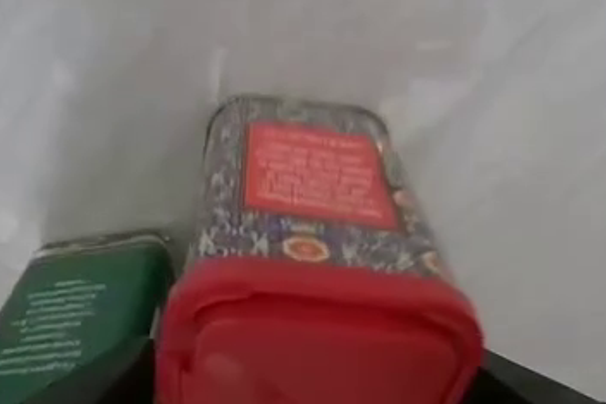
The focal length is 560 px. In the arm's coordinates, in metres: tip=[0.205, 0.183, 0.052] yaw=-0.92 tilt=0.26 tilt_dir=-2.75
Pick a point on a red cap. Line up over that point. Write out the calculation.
Red cap: pixel (321, 355)
Where the gripper would land: (301, 365)
Gap right in the picture: about 0.002 m
Gap up in the picture: about 0.022 m
Picture right, in the arm's axes = (cos(yaw), sin(yaw)) = (cos(-0.92), sin(-0.92)) = (0.606, -0.796)
Picture up, in the arm's axes = (-sin(yaw), cos(yaw)) = (0.796, 0.606)
Move = gap right * picture right + gap up * picture up = 0.002 * (0.606, -0.796) + 0.022 * (0.796, 0.606) = (0.019, 0.012) m
New position = tip + move = (0.205, 0.183) + (0.019, 0.012) = (0.224, 0.195) m
Distance to move = sqrt(0.019^2 + 0.012^2) = 0.022 m
Lined up already (within 0.02 m)? 0.022 >= 0.02, so no
